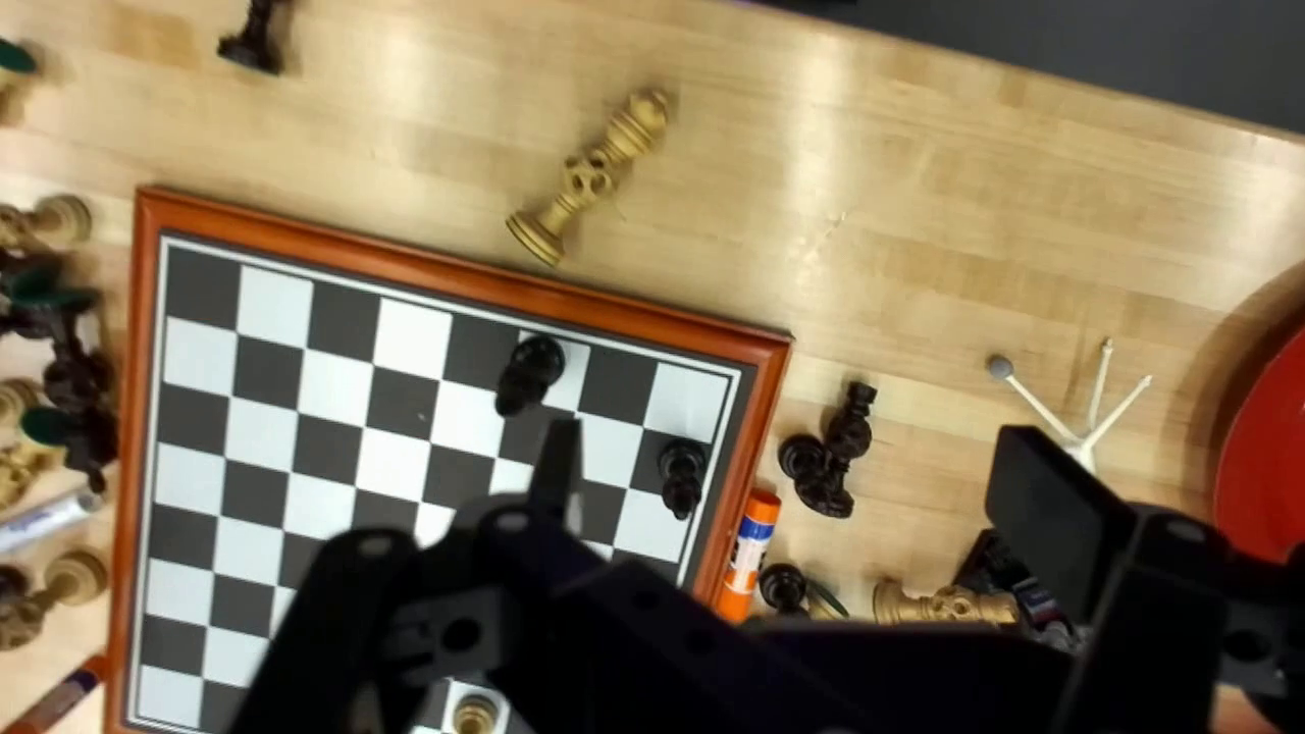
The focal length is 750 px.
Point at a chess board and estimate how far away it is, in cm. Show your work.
Pixel: (408, 408)
Endpoints: (124, 460), (742, 499)
Size in pixels = √((742 - 124)² + (499 - 460)²) = 619 px
Actual size ≈ 37.2 cm
Depth = focal length · actual size / size in pixels = 750 · 37.2 / 619 = 45.1 cm
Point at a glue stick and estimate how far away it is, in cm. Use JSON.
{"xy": [747, 557], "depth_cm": 44.9}
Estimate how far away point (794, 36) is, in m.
0.392
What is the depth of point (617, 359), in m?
0.418
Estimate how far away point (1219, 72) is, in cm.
53.8
